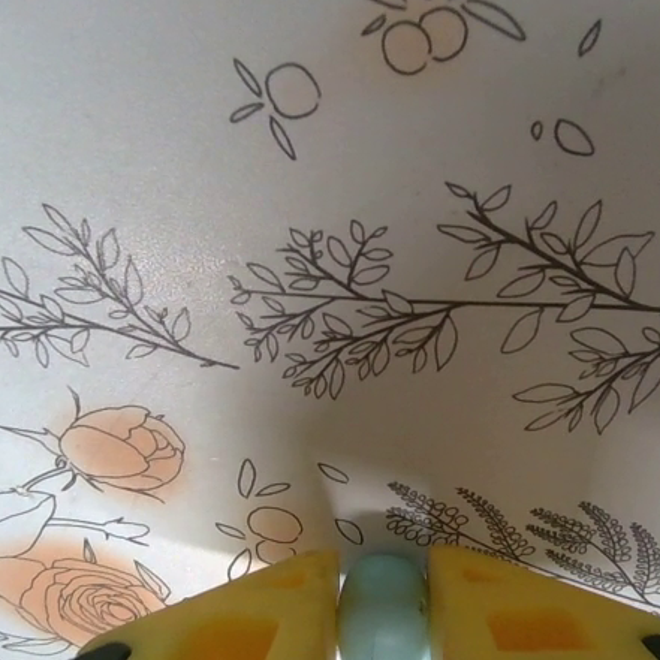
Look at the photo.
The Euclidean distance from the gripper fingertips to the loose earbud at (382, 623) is 9 millimetres.
